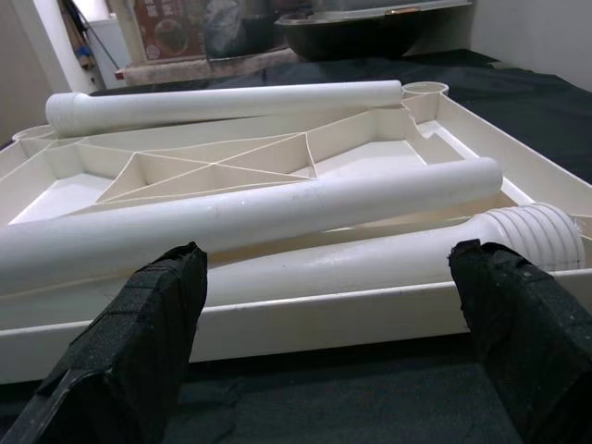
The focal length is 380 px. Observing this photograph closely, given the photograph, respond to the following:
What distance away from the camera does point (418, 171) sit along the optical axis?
0.662 feet

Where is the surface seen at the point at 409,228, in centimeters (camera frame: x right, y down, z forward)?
(5.9, 0.5, 19.7)

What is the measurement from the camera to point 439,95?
1.431 feet

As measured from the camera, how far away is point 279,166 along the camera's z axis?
343 mm

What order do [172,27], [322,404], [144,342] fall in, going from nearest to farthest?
[144,342] → [322,404] → [172,27]

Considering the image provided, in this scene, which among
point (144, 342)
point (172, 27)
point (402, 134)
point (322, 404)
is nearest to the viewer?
point (144, 342)

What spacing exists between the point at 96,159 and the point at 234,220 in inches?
11.74

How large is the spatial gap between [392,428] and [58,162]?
416 millimetres

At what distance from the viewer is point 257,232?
17.9cm

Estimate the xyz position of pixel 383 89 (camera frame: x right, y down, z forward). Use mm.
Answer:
(92, -136, 394)

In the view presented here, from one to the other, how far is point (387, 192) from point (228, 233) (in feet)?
0.27

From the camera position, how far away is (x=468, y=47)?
80.6cm

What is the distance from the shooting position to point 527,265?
0.265 ft

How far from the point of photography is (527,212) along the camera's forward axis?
0.598 ft

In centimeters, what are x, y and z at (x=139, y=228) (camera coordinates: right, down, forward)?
(-7.3, 0.5, 17.3)

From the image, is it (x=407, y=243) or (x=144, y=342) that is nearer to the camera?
(x=144, y=342)

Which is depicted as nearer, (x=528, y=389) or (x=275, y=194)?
(x=528, y=389)

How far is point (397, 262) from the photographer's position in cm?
17.1

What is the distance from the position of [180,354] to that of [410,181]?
0.496 ft

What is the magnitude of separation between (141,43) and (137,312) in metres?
1.17

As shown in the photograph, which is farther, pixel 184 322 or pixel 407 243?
pixel 407 243

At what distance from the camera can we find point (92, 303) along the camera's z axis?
176mm

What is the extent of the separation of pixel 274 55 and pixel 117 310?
1.10 metres
